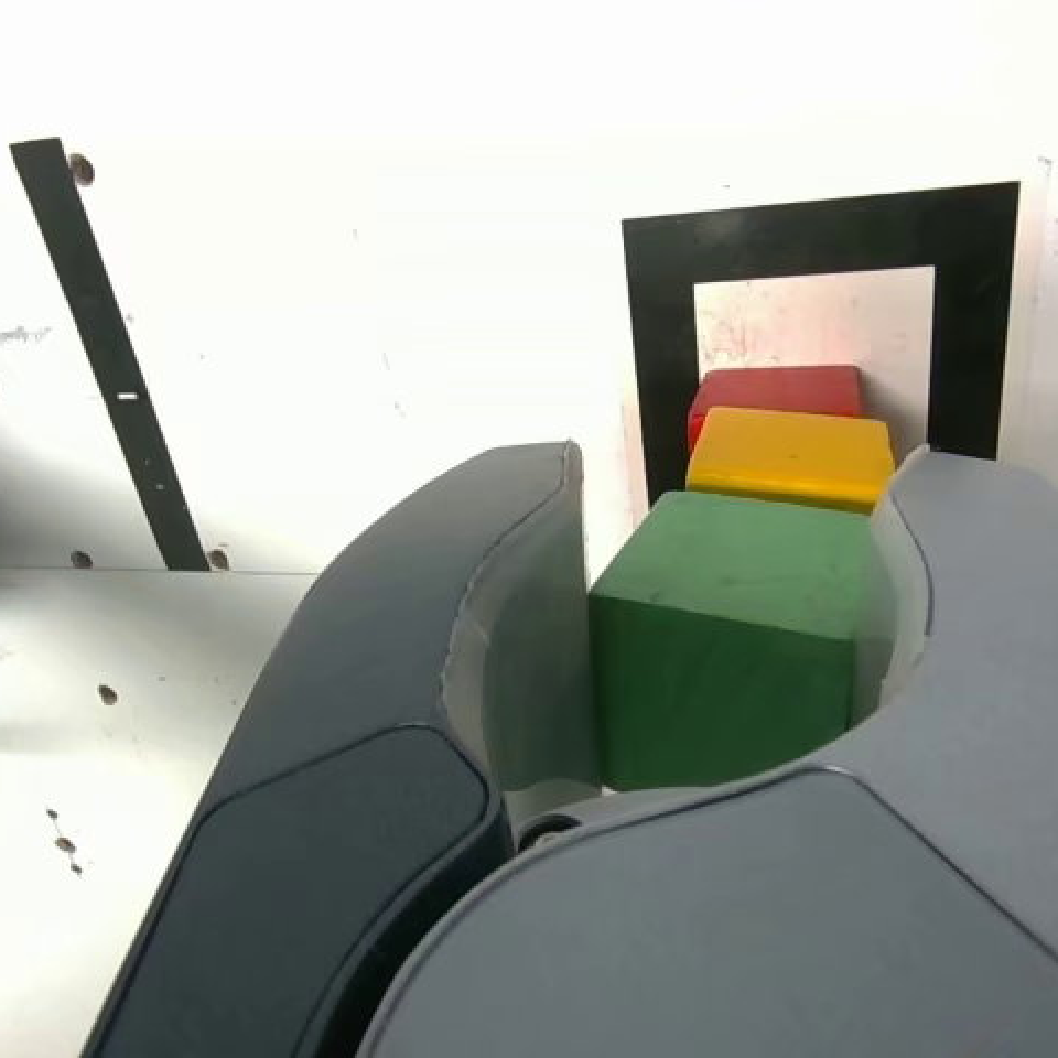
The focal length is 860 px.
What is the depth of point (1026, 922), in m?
0.052
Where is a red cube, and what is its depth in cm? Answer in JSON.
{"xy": [821, 391], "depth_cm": 22.0}
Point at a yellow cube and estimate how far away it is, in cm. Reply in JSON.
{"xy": [816, 461], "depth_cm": 17.3}
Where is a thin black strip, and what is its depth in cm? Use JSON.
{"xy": [42, 164], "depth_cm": 26.5}
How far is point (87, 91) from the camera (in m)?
0.251
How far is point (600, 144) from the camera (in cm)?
22.3
